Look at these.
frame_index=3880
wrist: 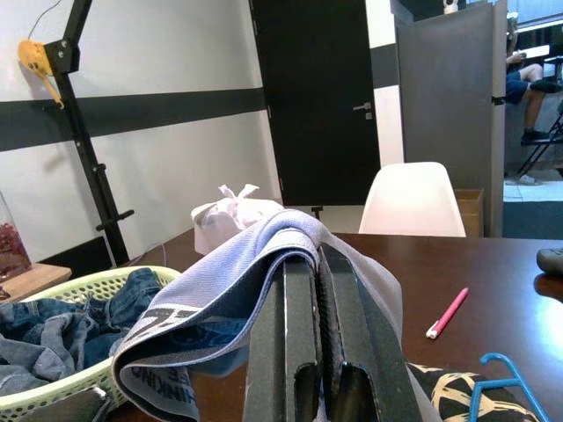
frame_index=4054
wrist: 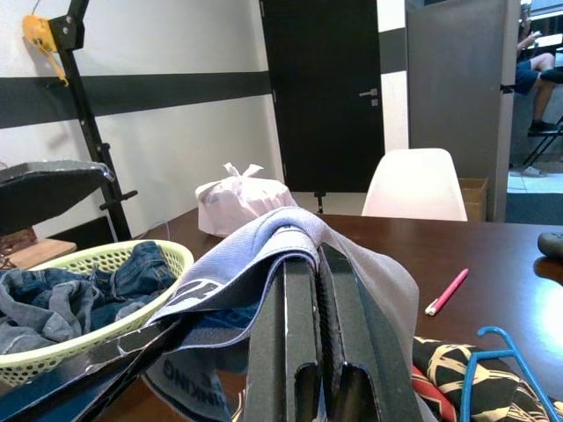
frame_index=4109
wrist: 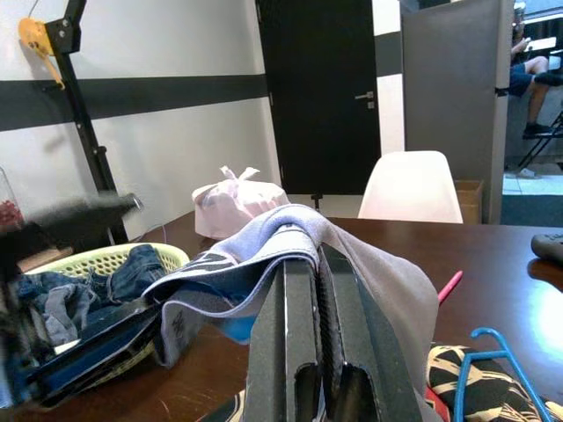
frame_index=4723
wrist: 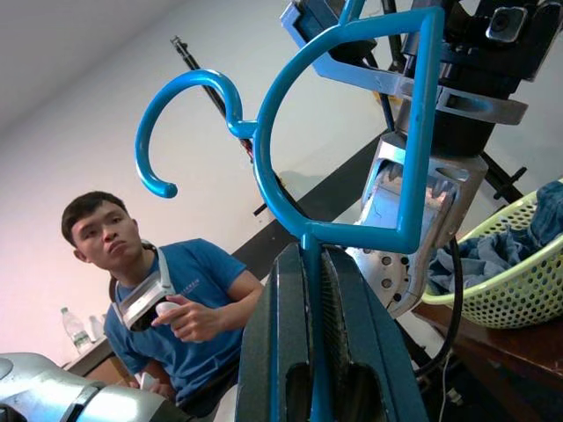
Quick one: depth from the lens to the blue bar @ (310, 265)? 95 mm
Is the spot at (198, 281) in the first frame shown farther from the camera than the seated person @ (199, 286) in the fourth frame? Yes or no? no
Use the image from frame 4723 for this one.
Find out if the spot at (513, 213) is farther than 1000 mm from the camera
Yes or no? no
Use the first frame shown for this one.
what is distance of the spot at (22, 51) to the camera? 1382 mm
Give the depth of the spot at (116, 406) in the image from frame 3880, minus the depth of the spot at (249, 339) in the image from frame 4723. 354 mm
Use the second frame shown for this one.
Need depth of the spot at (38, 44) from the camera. 1406 mm
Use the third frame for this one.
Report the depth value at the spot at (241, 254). 130 mm
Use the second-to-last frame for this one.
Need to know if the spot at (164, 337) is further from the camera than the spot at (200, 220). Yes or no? no
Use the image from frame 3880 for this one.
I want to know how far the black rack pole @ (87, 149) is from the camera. 1515 mm
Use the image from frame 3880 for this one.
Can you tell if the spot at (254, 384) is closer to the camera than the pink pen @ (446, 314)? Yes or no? yes
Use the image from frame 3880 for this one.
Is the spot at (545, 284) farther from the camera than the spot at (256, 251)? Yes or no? yes
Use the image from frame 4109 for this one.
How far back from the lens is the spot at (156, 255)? 602 mm
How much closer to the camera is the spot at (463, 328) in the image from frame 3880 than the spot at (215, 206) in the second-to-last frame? 331 mm
